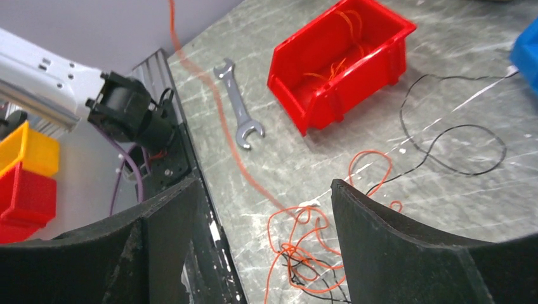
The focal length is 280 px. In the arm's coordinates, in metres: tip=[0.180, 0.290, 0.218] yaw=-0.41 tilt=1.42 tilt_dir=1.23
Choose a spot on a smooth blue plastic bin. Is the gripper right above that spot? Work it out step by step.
Smooth blue plastic bin: at (523, 56)
Where the gripper would land: (341, 252)
Error right in the picture ~ 0.220 m
Error up in the picture ~ 0.170 m
Picture right, in the arm's axes = (cos(yaw), sin(yaw)) = (cos(-0.41), sin(-0.41)) = (0.917, -0.399)
Picture up, in the arm's axes = (-sin(yaw), cos(yaw)) = (0.399, 0.917)
Move = error right * picture right + error up * picture up = 0.220 * (0.917, -0.399) + 0.170 * (0.399, 0.917) = (0.270, 0.068) m
New position = tip + move = (0.180, 0.290) + (0.270, 0.068) = (0.450, 0.358) m
Length of the move = sqrt(0.270**2 + 0.068**2) = 0.278 m
Lined up (within 0.02 m)? 0.278 >= 0.02, so no
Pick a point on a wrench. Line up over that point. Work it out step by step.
Wrench: at (249, 125)
Where the gripper would land: (341, 252)
Error right in the picture ~ -0.122 m
Error up in the picture ~ 0.203 m
Picture right, in the arm's axes = (cos(yaw), sin(yaw)) = (cos(-0.41), sin(-0.41)) = (0.917, -0.399)
Picture up, in the arm's axes = (-sin(yaw), cos(yaw)) = (0.399, 0.917)
Move = error right * picture right + error up * picture up = -0.122 * (0.917, -0.399) + 0.203 * (0.399, 0.917) = (-0.031, 0.235) m
New position = tip + move = (0.180, 0.290) + (-0.031, 0.235) = (0.149, 0.525) m
Length of the move = sqrt((-0.031)**2 + 0.235**2) = 0.237 m
Lined up before the move (within 0.02 m)? 0.237 >= 0.02, so no
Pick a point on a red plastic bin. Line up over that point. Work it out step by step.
Red plastic bin: at (339, 59)
Where the gripper would land: (341, 252)
Error right in the picture ~ 0.033 m
Error up in the picture ~ 0.286 m
Picture right, in the arm's axes = (cos(yaw), sin(yaw)) = (cos(-0.41), sin(-0.41)) = (0.917, -0.399)
Picture up, in the arm's axes = (-sin(yaw), cos(yaw)) = (0.399, 0.917)
Move = error right * picture right + error up * picture up = 0.033 * (0.917, -0.399) + 0.286 * (0.399, 0.917) = (0.144, 0.249) m
New position = tip + move = (0.180, 0.290) + (0.144, 0.249) = (0.324, 0.539) m
Length of the move = sqrt(0.144**2 + 0.249**2) = 0.288 m
Lined up before the move (within 0.02 m)? 0.288 >= 0.02, so no
